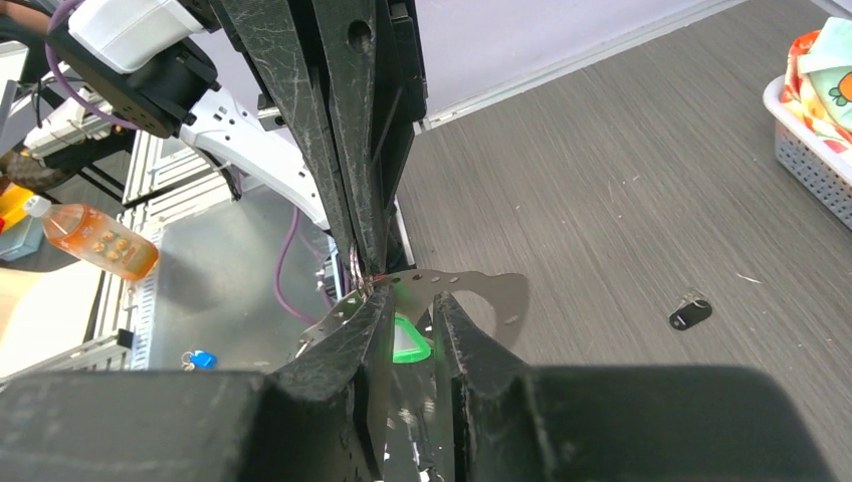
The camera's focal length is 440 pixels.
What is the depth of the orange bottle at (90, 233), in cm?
69.5
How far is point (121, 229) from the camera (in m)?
0.729
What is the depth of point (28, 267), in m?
2.176
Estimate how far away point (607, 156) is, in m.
0.634
